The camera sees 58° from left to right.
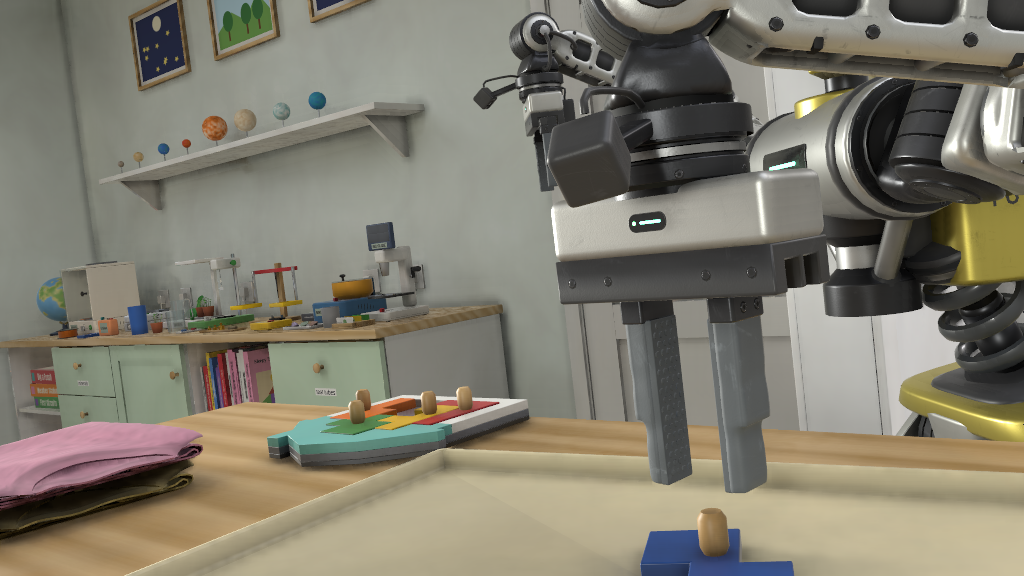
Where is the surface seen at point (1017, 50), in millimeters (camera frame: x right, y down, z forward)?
(201, -94, 368)

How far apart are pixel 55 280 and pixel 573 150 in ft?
14.876

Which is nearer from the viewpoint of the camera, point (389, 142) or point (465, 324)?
point (465, 324)

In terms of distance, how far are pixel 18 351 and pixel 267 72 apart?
195.0 centimetres

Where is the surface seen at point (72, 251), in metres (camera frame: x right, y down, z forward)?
(-2.208, -0.183, 4.647)

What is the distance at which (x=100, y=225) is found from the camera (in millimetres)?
4666

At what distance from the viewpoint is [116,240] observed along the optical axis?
15.007 ft

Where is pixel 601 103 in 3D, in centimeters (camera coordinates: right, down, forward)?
(25.5, -52.5, 263.1)

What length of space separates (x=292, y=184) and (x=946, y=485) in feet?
10.931

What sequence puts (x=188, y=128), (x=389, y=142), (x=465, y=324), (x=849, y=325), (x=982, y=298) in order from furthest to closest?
(x=188, y=128), (x=389, y=142), (x=465, y=324), (x=849, y=325), (x=982, y=298)

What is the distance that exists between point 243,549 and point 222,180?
3.601 m

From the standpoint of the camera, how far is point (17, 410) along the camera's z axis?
436.2 centimetres

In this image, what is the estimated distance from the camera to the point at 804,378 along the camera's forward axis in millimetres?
1517

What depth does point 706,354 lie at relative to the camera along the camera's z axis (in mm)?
2503

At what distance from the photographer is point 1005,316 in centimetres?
87.6

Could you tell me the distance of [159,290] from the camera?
4.355 m

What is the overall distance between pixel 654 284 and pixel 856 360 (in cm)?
117.6

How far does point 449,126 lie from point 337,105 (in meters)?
0.574

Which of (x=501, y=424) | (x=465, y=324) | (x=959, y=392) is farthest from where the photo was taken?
(x=465, y=324)

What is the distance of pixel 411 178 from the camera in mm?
3151

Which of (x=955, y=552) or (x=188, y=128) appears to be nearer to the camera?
(x=955, y=552)

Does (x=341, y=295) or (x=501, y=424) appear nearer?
(x=501, y=424)

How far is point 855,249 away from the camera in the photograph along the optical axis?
0.909 metres
